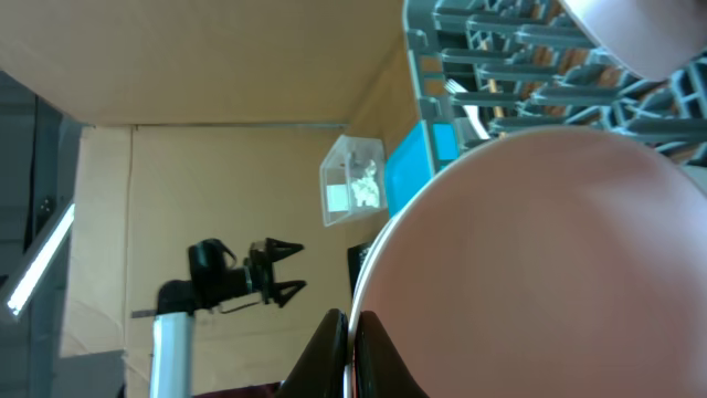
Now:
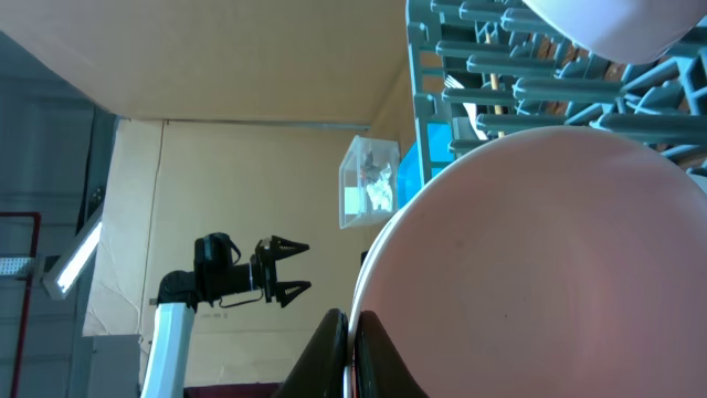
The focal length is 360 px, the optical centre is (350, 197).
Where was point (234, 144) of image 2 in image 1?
[210, 147]
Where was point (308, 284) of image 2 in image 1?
[303, 283]
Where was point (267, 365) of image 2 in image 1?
[260, 368]
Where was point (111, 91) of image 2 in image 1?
[78, 98]
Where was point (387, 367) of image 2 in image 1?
on the gripper
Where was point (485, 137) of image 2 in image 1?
[487, 136]
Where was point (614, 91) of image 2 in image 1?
[612, 95]
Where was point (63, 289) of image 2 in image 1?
[15, 311]
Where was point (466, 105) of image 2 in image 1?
[468, 107]
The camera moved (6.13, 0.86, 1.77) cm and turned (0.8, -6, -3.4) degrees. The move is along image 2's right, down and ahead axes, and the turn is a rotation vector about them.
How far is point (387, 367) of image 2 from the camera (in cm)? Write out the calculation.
Match in image 1: it moves with the camera, so can't triangulate
Depth by eye ≈ 6.2 cm
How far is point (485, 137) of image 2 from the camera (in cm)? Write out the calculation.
Match in image 1: (487, 136)
Lens distortion: small
Corrected for the turn = (487, 136) rotated by (-0.8, 6, 3.4) degrees = (535, 148)
Disparity in x = 535 − 485 = 50 px
Pixels from centre = 535 − 350 = 185 px
Depth = (focal length × move right − pixels from centre × move ahead) / disparity = (360 × 6.13 − 185 × 1.77) / 50 = (2206.8 − 327.45) / 50 = 1879.35 / 50 = 37.6 cm
